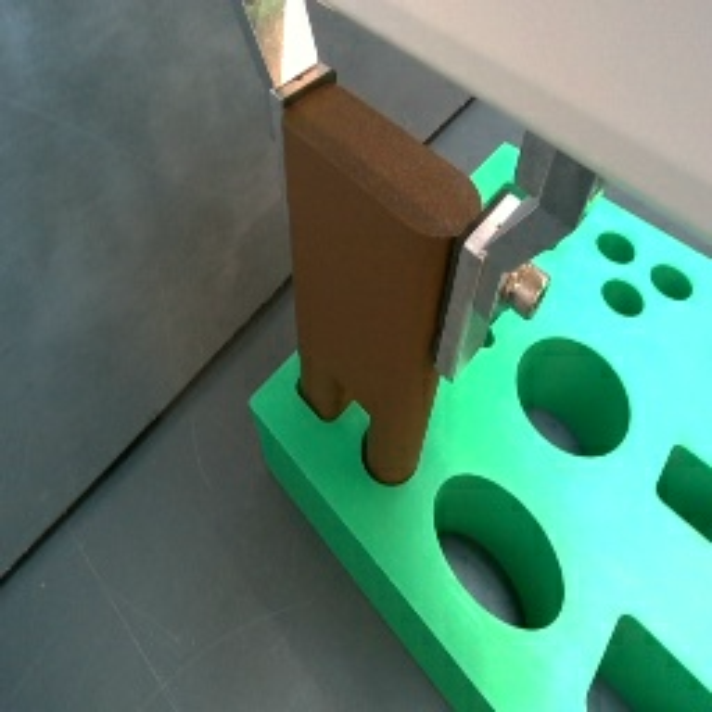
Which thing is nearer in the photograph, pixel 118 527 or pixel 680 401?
pixel 680 401

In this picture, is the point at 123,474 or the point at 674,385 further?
the point at 123,474

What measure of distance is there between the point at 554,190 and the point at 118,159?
244mm

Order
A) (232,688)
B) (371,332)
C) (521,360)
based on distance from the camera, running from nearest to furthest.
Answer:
(371,332), (232,688), (521,360)

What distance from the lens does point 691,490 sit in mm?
208

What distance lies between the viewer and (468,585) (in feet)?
0.73

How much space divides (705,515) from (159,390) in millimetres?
296

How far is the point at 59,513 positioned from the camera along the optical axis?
0.24 metres

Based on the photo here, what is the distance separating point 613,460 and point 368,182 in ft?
0.51

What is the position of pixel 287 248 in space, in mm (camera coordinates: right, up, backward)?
(-44, 61, -321)

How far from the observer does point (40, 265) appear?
0.747 feet

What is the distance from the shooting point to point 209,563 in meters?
0.23

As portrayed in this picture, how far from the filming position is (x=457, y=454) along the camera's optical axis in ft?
0.66

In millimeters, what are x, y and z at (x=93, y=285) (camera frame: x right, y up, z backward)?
(-142, 31, -242)

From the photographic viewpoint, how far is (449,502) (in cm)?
21.3

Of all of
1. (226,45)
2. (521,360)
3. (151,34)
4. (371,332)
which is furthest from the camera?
(226,45)

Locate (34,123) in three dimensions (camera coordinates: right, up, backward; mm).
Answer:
(-164, 93, -227)

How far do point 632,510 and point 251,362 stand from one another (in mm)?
223

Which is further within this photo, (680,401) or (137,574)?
(137,574)

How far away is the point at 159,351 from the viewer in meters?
0.27

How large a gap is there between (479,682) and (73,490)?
224 millimetres

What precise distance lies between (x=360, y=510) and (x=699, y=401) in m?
0.17

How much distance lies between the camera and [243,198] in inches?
11.67
